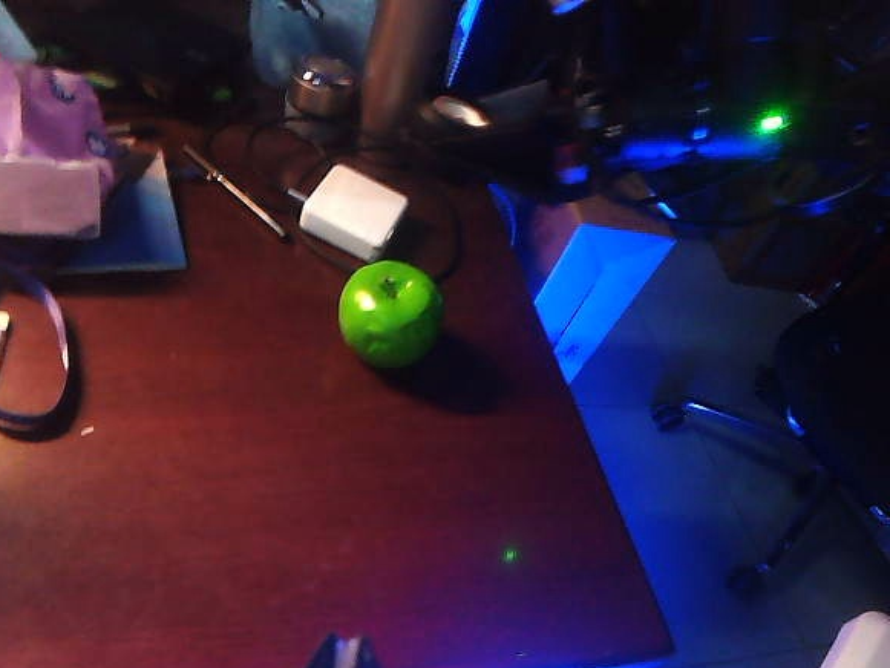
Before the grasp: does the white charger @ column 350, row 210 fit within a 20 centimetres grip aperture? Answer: yes
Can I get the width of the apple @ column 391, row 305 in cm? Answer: 7.8 centimetres
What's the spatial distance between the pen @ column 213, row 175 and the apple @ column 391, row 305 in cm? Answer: 24.8 centimetres
